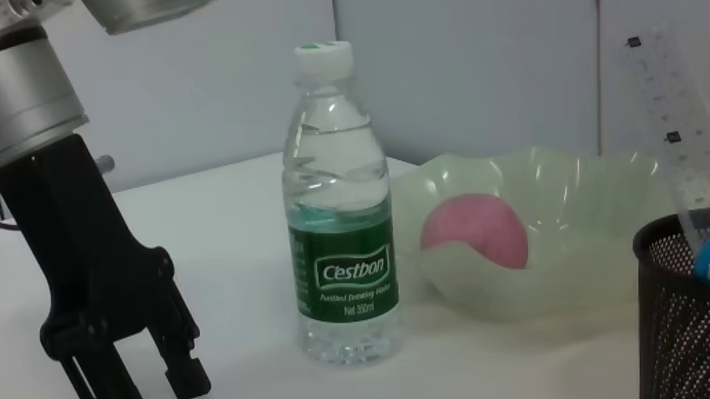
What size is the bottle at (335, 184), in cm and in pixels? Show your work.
Real size ≈ 17.7 cm
Endpoints: (320, 44), (355, 362)
Apparent size = √((355 - 320)² + (362 - 44)²) = 320 px
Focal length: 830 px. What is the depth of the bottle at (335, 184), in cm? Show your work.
Depth = focal length · real size / apparent size = 830 · 17.7 / 320 = 45.9 cm
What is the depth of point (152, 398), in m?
0.469
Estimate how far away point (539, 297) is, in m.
0.479
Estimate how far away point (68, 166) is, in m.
0.376
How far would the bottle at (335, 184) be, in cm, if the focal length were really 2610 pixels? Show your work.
Depth = focal length · real size / apparent size = 2610 · 17.7 / 320 = 144.4 cm
